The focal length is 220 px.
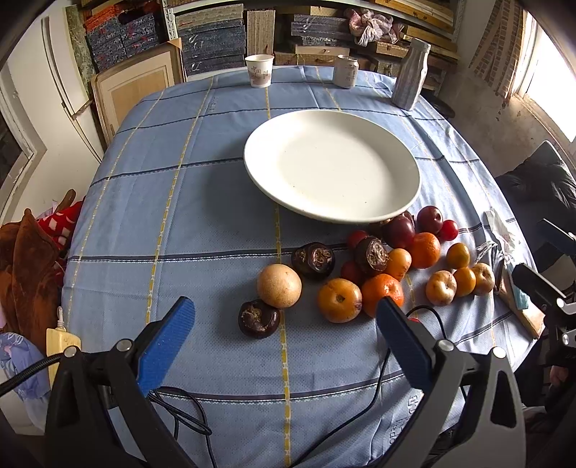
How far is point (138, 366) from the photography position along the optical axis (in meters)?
0.056

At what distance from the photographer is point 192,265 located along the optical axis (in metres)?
0.247

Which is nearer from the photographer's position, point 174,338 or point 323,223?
point 174,338

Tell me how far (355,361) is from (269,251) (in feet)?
0.519

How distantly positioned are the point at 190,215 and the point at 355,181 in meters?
0.232

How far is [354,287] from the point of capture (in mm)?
202

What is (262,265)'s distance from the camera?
24.9cm

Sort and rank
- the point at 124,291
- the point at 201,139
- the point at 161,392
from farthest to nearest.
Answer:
the point at 201,139, the point at 124,291, the point at 161,392

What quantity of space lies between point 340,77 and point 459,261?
0.519m

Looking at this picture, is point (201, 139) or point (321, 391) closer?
point (321, 391)

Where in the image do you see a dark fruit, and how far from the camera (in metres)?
[258, 318], 0.201 metres

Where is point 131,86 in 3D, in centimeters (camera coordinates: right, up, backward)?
(-91.7, 90.3, -84.4)

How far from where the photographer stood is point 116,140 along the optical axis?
36.4 cm

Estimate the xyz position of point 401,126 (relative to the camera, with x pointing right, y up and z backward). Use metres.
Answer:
(0.265, 0.251, -0.406)

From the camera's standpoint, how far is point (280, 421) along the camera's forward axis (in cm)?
16.5

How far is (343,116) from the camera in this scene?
0.351 meters

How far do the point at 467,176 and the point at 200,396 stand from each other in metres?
0.586

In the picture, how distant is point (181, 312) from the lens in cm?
9.5
